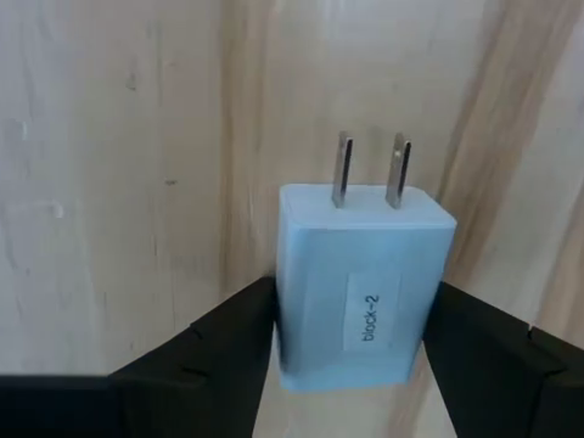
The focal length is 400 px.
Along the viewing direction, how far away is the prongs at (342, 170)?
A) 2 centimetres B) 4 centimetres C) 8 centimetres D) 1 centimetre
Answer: C) 8 centimetres
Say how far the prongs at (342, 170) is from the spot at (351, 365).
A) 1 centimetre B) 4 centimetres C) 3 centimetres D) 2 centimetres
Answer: B) 4 centimetres
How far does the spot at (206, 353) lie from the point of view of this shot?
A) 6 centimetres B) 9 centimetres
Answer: A) 6 centimetres
